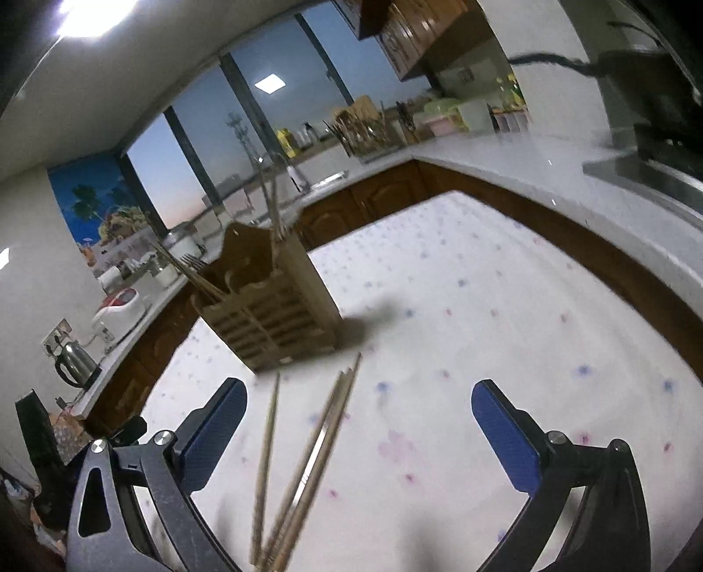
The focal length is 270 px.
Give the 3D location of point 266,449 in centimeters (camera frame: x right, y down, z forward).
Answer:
(-9.3, 14.8, 23.4)

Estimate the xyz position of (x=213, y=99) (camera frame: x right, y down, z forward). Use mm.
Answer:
(-1138, -1603, 1457)

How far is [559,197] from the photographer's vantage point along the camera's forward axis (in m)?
0.261

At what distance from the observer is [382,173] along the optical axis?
3.929ft

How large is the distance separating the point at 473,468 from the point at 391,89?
2.081m

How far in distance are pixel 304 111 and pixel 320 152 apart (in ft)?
1.358

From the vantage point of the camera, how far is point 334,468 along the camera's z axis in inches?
7.51

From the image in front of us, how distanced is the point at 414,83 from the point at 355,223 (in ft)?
4.015

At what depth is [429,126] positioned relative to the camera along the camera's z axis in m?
1.350

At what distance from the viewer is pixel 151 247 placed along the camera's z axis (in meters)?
1.830

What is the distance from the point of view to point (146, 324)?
997 mm

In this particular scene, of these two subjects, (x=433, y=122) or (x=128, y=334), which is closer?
(x=128, y=334)

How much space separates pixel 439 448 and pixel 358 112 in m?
1.688

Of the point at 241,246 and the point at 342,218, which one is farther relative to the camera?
the point at 342,218

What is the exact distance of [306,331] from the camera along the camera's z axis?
30.9 centimetres

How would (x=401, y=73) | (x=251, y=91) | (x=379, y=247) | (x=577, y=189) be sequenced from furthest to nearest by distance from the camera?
(x=251, y=91) > (x=401, y=73) > (x=379, y=247) > (x=577, y=189)

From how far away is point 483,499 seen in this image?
0.123 meters
